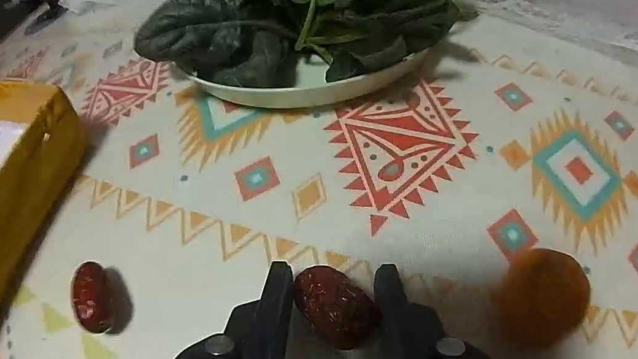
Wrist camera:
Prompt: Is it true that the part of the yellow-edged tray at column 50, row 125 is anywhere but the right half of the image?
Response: yes

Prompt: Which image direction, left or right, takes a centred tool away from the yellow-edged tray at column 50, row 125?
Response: right

